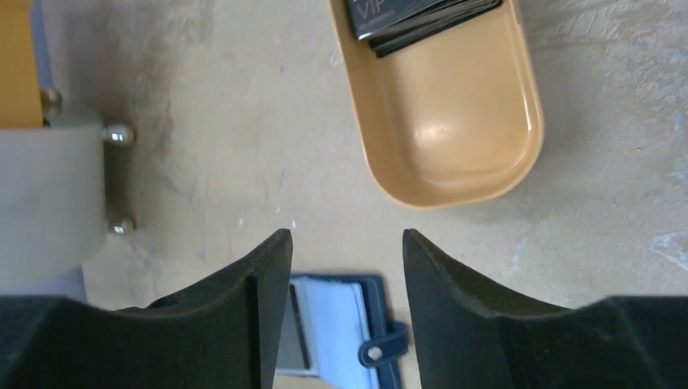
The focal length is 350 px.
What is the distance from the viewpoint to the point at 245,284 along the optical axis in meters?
0.088

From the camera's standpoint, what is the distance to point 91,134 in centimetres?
38.8

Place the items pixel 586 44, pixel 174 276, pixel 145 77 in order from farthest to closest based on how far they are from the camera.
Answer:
pixel 174 276, pixel 145 77, pixel 586 44

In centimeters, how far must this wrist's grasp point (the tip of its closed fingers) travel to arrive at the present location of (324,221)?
15.5

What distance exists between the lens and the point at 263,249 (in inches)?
4.65

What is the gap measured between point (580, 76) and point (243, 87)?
26.8cm

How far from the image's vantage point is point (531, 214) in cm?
21.8

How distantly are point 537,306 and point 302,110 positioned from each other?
0.853 ft

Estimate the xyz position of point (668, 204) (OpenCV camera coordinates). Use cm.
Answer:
(16.7, 0.2, 18.3)

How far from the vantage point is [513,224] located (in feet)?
0.736

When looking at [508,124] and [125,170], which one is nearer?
[508,124]

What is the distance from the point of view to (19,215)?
0.339 m

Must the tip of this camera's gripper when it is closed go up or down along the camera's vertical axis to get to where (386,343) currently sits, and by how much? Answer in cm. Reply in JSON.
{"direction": "down", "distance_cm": 9.4}

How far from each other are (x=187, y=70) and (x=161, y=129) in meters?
0.083

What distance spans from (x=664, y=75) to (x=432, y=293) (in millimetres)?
180

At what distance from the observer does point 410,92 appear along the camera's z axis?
0.793ft

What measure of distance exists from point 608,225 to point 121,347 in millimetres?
233

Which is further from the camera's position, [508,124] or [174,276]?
[174,276]

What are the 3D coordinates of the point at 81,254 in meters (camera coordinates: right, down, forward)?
(-0.316, 0.064, 0.409)

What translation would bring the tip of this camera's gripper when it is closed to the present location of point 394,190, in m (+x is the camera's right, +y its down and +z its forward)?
(0.029, -0.022, 0.074)

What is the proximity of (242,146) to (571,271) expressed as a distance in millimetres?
288

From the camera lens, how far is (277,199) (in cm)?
32.9

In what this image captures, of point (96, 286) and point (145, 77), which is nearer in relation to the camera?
point (145, 77)

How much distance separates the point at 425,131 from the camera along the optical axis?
241mm

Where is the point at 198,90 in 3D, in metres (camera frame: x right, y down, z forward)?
(-0.158, -0.115, 0.364)

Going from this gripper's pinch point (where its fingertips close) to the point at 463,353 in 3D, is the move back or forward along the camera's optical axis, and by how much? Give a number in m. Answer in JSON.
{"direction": "back", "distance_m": 0.077}

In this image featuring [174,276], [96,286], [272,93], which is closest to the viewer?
[272,93]
